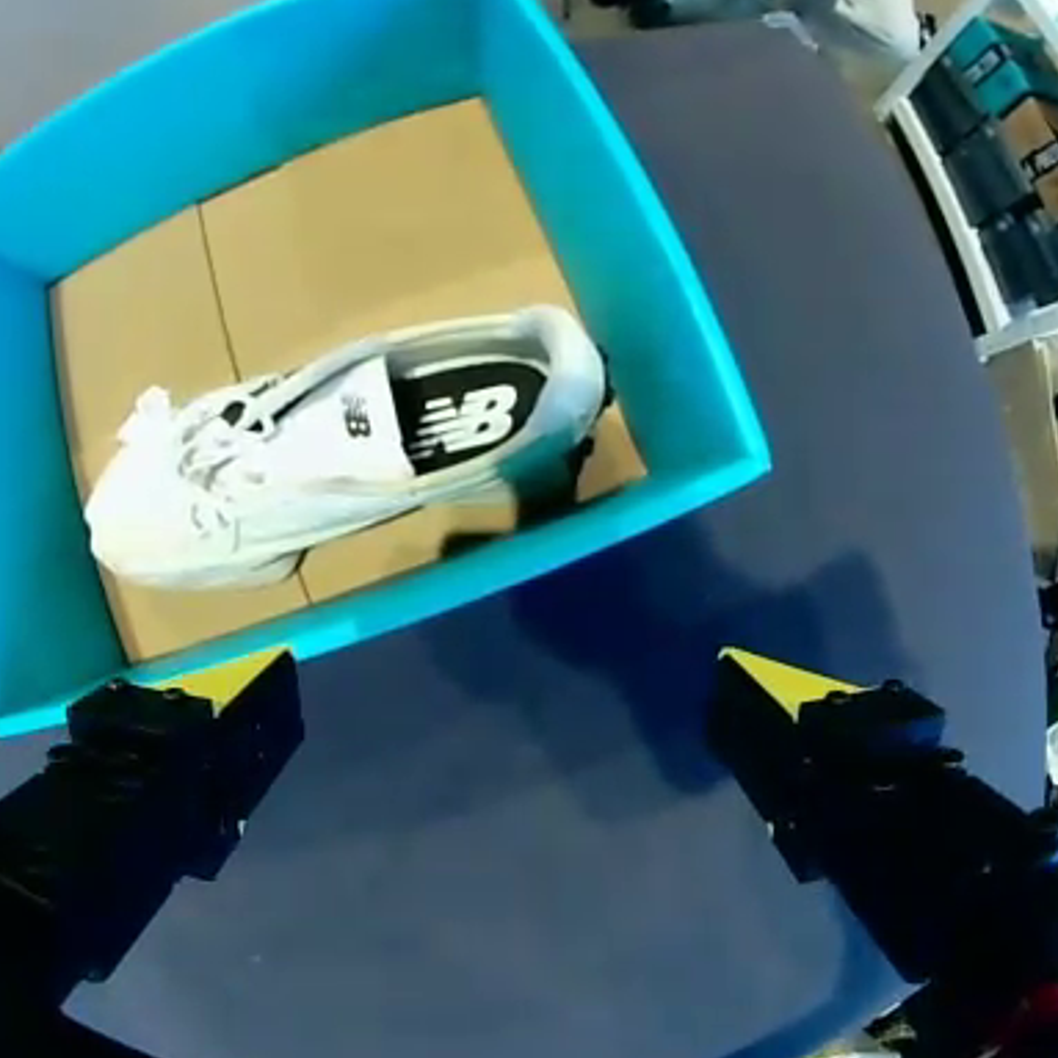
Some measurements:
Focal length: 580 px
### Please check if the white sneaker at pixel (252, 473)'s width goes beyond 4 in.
Nope.

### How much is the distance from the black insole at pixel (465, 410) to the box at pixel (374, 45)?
Around 8.8 in.

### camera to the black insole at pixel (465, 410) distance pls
Around 11.2 in.

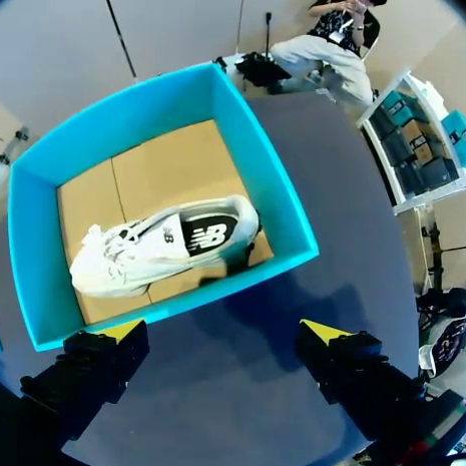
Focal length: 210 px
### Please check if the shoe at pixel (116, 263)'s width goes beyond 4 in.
Nope.

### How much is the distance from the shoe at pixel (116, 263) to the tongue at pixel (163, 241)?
Around 2.8 in.

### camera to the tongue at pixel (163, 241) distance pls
Around 9.1 in.

